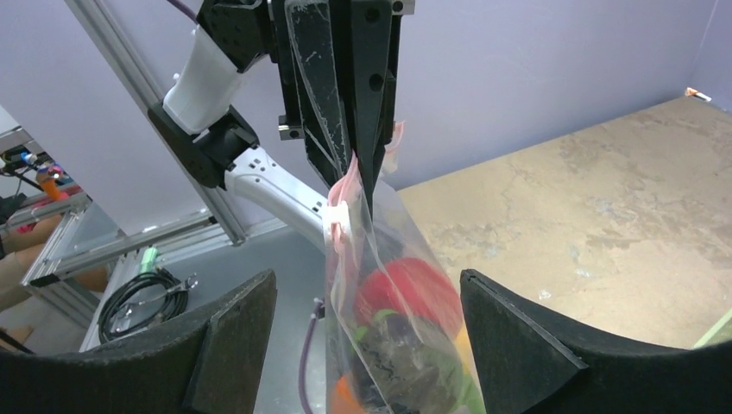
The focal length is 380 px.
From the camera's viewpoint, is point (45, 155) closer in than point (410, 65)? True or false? False
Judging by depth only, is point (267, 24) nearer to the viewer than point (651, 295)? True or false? True
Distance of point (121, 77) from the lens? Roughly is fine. It's about 0.55 m away.
